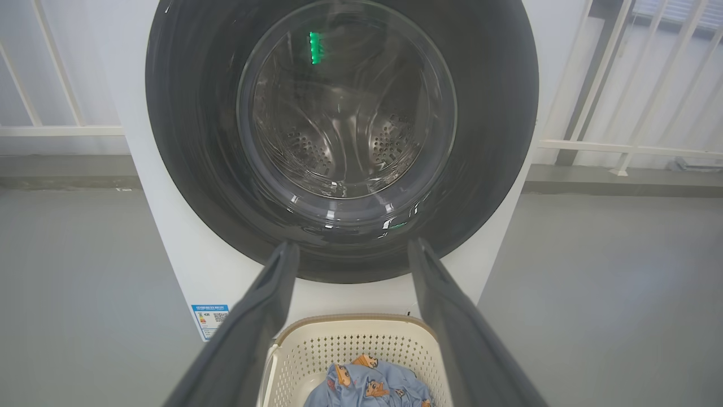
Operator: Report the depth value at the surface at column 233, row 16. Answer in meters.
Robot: 0.293
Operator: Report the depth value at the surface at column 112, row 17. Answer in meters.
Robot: 0.296
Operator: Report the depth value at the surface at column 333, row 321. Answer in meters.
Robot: 0.508
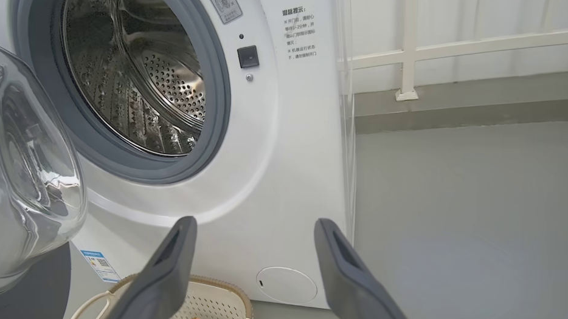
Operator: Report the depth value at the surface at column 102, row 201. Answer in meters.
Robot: 0.482
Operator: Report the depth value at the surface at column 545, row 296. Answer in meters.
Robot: 0.513
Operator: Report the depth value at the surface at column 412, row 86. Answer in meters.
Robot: 1.057
